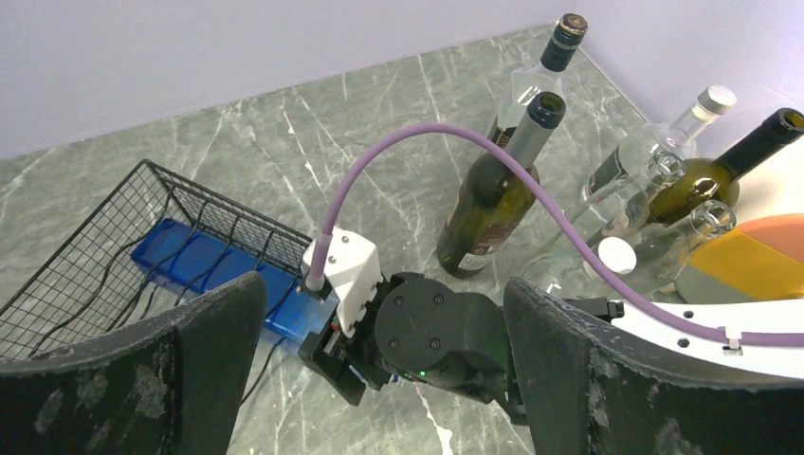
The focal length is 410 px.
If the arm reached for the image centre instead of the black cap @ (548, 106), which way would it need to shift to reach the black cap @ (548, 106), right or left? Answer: Right
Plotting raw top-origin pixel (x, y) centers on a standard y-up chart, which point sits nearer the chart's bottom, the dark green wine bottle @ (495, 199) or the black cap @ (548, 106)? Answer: The black cap
